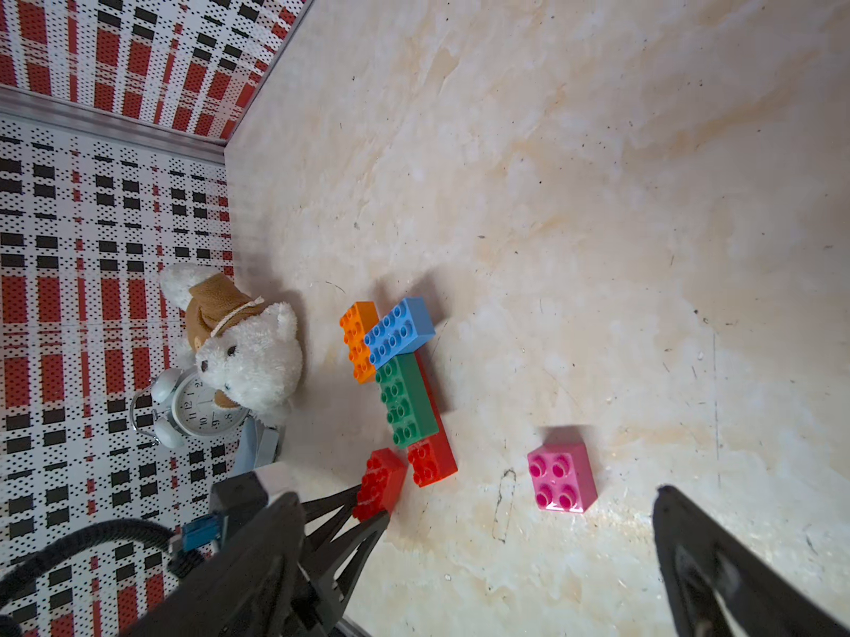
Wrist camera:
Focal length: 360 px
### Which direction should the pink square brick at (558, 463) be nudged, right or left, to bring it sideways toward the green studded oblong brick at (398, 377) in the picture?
Left.

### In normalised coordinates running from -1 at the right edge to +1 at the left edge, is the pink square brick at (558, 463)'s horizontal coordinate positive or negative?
Negative.

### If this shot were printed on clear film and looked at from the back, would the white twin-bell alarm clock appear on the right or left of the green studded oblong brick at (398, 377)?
Right.

